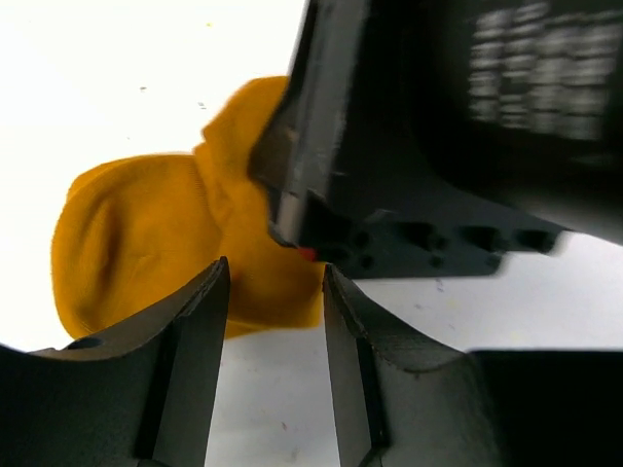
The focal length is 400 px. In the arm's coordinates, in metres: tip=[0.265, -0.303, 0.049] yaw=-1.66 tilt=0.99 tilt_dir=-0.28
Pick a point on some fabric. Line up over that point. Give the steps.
Fabric: at (144, 222)
Going straight down, the gripper lands at: (268, 269)
Gap right in the image ≈ -0.049 m
Gap up in the image ≈ 0.019 m
Image right, in the arm's axes = (cos(yaw), sin(yaw)) = (cos(-1.66), sin(-1.66)) = (-0.089, -0.996)
Image up, in the arm's axes = (-sin(yaw), cos(yaw)) = (0.996, -0.089)
Move = gap right × image right + gap up × image up = -0.049 × (-0.089, -0.996) + 0.019 × (0.996, -0.089) = (0.023, 0.047) m
New position = tip + move = (0.265, -0.303) + (0.023, 0.047) = (0.288, -0.256) m
Length of the move = √(0.023² + 0.047²) = 0.052 m
Lined up to begin with (within 0.02 m)? 0.052 ≥ 0.02, so no
